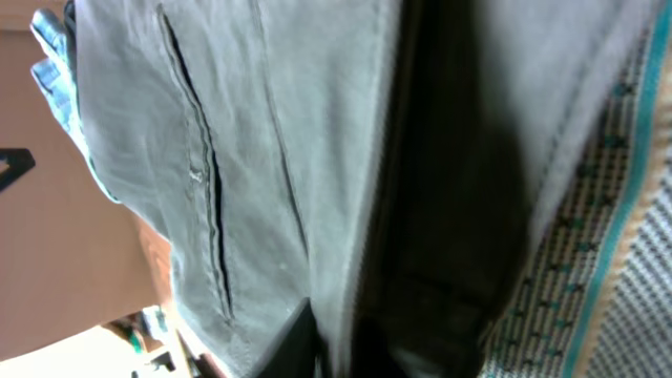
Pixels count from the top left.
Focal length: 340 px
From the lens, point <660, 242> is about 2.5 in away.
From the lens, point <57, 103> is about 22.7 in away.
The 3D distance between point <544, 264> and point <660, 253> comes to 0.8 in.
